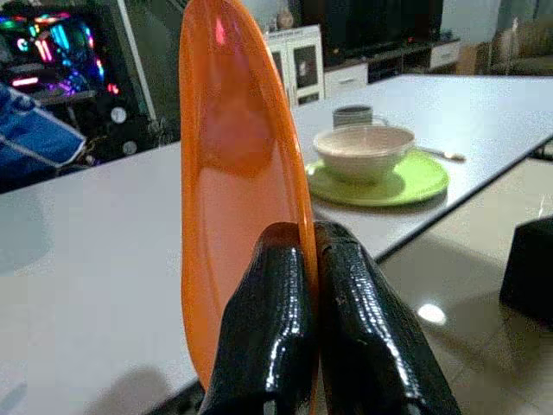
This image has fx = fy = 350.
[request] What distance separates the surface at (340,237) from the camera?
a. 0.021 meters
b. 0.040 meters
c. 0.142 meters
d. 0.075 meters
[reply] d.
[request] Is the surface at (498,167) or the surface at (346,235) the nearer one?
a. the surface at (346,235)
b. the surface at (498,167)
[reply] a.
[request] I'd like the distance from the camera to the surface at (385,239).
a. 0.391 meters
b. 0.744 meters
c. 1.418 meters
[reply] a.
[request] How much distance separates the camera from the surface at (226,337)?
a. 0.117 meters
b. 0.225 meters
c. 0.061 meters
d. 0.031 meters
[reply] c.
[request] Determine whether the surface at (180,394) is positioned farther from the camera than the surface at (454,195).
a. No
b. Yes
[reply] a.
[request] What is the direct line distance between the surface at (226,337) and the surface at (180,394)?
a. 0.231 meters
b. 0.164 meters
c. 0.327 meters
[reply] a.
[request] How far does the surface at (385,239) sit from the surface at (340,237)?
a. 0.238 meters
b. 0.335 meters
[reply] b.
